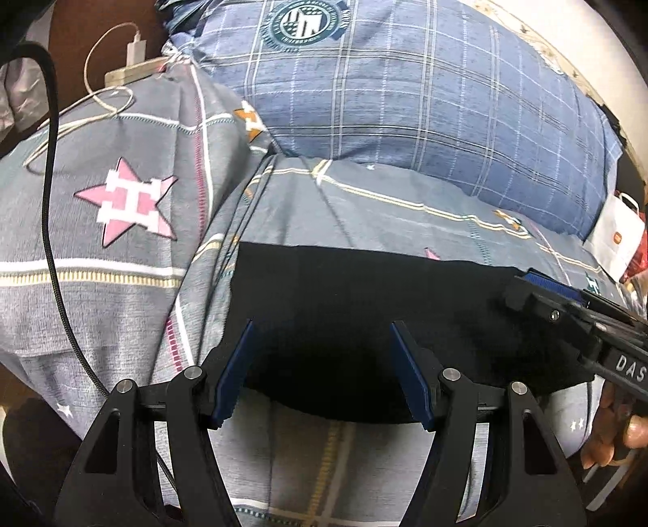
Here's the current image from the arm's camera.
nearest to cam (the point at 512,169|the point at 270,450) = the point at 270,450
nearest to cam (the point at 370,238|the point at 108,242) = the point at 108,242
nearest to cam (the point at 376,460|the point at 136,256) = the point at 376,460
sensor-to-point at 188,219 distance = 20.7cm
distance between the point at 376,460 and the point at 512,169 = 58.0cm
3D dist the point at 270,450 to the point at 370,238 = 21.7cm
